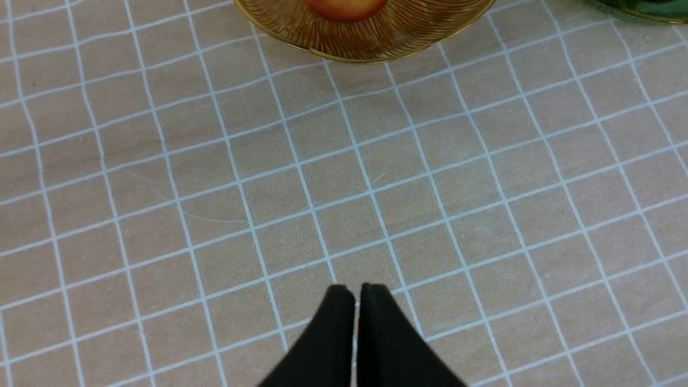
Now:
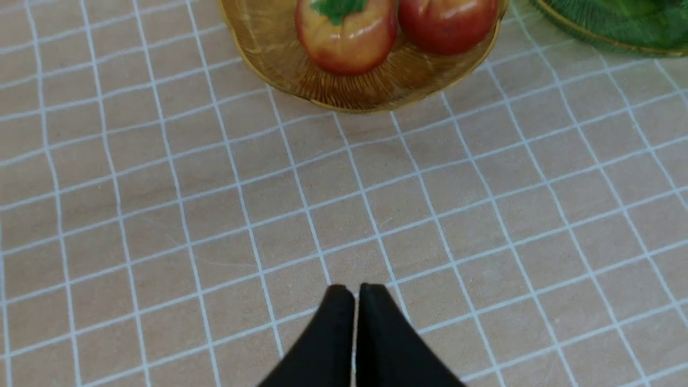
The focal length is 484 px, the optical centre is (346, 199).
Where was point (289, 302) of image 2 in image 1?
[281, 257]
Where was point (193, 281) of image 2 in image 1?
[183, 237]
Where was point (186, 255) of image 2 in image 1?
[175, 210]
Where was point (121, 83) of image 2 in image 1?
[99, 27]
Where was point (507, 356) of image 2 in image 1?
[496, 309]
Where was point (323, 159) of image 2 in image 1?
[314, 112]
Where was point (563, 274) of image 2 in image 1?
[555, 230]
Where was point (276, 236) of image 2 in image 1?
[266, 192]
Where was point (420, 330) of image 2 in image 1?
[412, 285]
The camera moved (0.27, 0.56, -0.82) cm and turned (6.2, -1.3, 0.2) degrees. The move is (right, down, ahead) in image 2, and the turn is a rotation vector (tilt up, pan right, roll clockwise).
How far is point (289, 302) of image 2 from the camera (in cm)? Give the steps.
Same point in image 1: (281, 257)
Lens distortion: small
With the camera's turn undone = (281, 257) rotated by (-6.2, 1.3, -0.2) degrees = (291, 311)
Disparity in y = 311 - 302 = 9 px, too small to triangulate
Depth by eye ~ 36.2 cm
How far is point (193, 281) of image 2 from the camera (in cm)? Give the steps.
Same point in image 1: (183, 237)
Lens distortion: small
With the camera's turn undone = (183, 237) rotated by (-6.2, 1.3, -0.2) degrees = (193, 290)
Disparity in y = 290 - 281 = 9 px, too small to triangulate
Depth by eye ~ 36.9 cm
